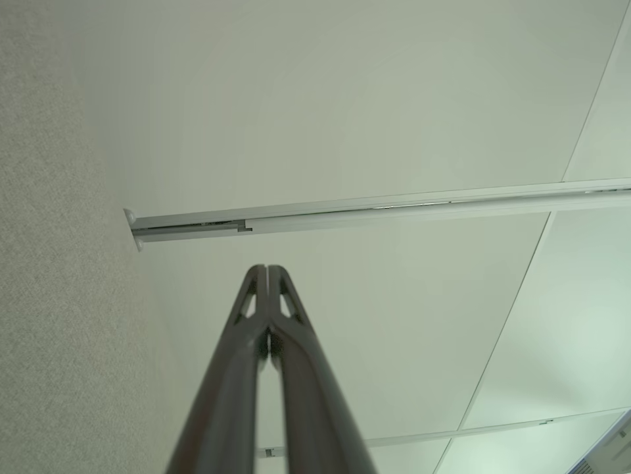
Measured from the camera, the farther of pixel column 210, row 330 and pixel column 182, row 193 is pixel column 210, row 330.
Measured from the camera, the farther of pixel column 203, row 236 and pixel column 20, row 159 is pixel column 203, row 236.
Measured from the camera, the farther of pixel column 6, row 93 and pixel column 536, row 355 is pixel column 536, row 355.
